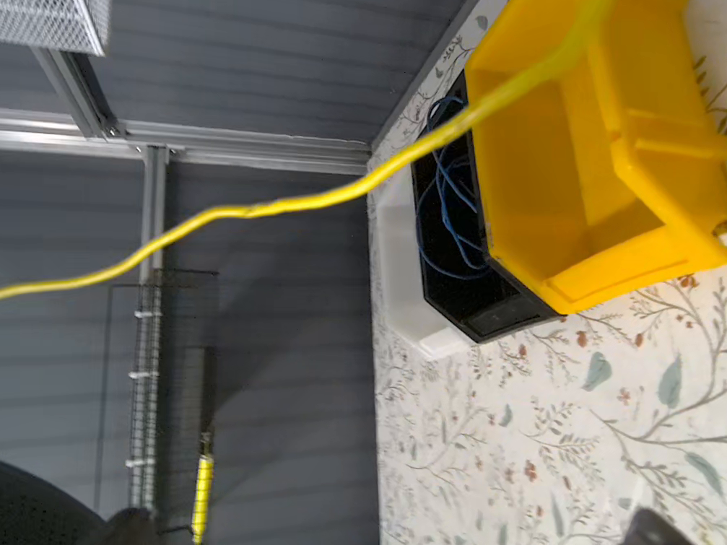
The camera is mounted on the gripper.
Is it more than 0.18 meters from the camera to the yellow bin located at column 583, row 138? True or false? true
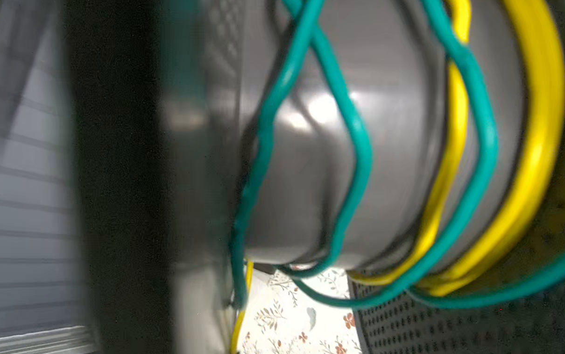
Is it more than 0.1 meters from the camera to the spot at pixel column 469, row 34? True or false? false
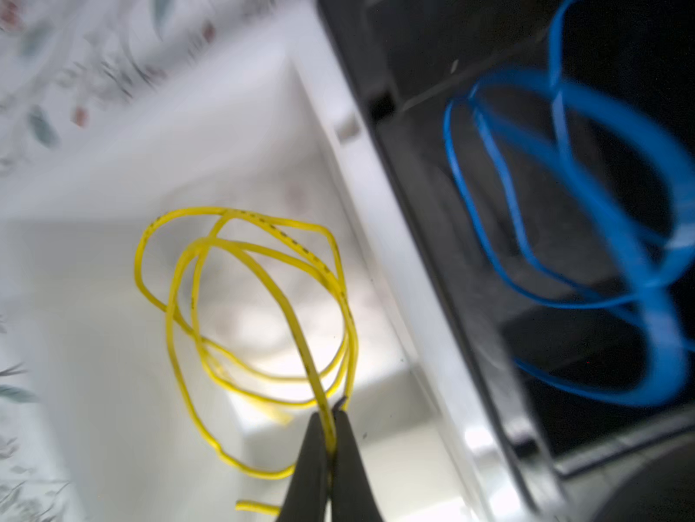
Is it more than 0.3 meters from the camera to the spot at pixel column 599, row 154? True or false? false
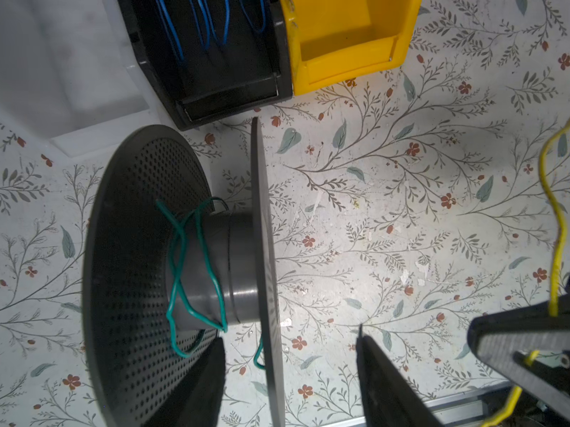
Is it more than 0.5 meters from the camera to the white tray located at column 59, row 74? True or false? false
